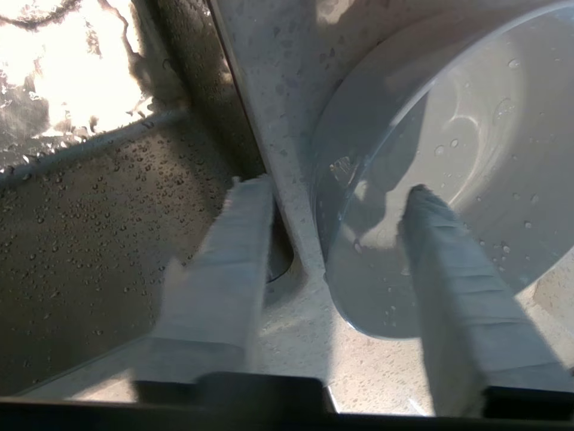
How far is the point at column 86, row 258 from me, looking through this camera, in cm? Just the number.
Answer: 24.0
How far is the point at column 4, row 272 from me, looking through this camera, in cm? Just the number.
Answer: 24.6
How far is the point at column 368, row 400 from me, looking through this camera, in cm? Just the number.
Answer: 28.6
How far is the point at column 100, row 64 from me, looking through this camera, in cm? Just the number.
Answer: 29.9
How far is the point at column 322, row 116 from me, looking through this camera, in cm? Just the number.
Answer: 15.0
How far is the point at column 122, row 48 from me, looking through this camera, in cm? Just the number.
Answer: 29.9
